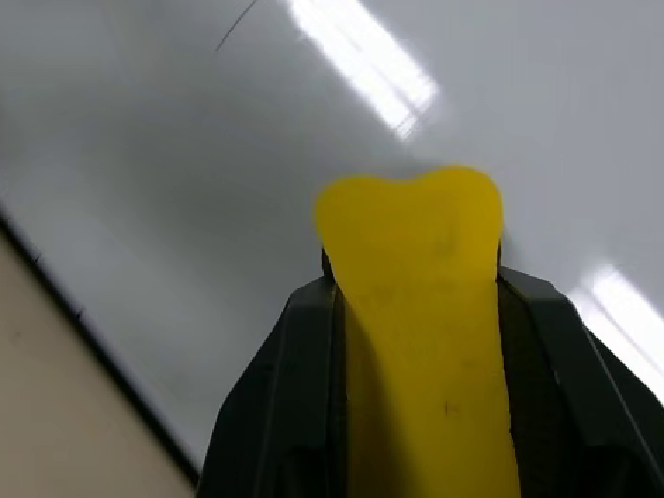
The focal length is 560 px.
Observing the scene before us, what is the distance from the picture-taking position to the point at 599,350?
72 millimetres

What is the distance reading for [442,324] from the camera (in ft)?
0.282

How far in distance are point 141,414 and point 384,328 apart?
0.240ft

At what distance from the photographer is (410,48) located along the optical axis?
0.123 meters

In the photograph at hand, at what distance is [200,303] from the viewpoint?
128 mm

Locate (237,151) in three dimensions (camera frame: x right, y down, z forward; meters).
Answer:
(-0.022, -0.023, 0.130)

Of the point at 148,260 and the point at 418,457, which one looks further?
the point at 148,260

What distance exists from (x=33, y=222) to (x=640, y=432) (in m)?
0.136

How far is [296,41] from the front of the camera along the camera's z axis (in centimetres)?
12.9

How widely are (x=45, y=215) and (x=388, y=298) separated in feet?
0.310

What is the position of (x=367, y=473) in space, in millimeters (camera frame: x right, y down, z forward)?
(5, 33, 81)

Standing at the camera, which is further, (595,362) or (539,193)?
(539,193)

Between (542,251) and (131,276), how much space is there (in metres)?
0.093

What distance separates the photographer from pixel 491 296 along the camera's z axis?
0.087 m

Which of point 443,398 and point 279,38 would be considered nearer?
point 443,398

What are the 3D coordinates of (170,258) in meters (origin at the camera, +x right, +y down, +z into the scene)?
(-0.037, 0.002, 0.131)

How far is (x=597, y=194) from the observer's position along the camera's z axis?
0.113 metres

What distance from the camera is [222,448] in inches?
2.54

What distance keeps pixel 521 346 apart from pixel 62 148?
0.117 metres

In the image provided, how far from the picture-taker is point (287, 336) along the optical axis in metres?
0.076

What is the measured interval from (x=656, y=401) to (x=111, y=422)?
0.375 ft
